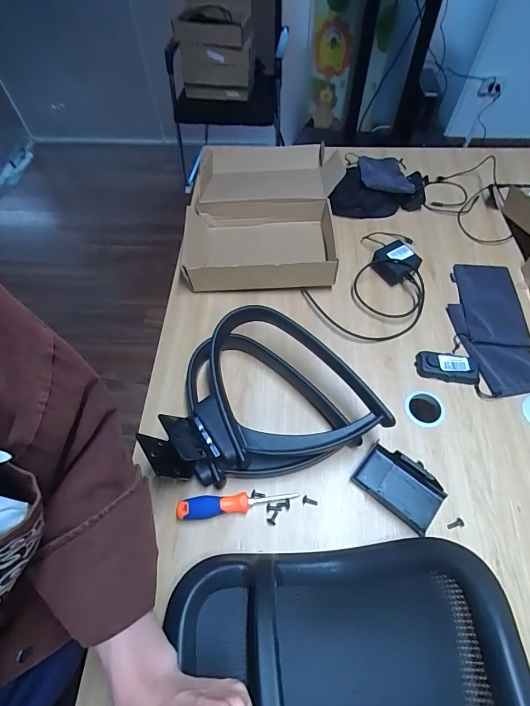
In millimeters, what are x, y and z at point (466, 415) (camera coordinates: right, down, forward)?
(352, 110, 637)

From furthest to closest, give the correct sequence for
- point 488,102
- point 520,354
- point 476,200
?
1. point 488,102
2. point 476,200
3. point 520,354

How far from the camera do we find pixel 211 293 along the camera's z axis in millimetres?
795

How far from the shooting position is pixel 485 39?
1.858 meters

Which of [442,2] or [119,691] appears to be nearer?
[119,691]

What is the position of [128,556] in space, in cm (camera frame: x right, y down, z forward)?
(-11.6, 17.4, 31.0)

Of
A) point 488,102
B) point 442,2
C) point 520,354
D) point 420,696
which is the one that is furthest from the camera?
point 488,102

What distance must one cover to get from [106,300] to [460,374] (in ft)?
5.658

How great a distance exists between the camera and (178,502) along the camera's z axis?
0.569 meters

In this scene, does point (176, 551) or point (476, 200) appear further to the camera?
point (476, 200)

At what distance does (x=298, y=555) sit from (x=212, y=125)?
6.822 feet

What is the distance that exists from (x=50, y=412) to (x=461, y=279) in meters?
0.815

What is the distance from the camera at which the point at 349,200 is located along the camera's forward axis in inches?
34.29

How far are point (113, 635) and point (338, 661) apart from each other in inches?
15.06

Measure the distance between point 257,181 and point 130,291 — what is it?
108.0 centimetres

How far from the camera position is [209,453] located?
549mm

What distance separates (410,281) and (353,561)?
555 millimetres

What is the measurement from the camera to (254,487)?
0.583 meters

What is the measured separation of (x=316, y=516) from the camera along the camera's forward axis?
1.840 feet

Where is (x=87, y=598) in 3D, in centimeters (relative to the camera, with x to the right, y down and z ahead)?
(-14.1, 19.4, 28.8)

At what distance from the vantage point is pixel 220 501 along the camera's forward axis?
553 mm

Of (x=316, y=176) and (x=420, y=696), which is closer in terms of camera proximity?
(x=420, y=696)

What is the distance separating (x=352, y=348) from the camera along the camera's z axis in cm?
72.3
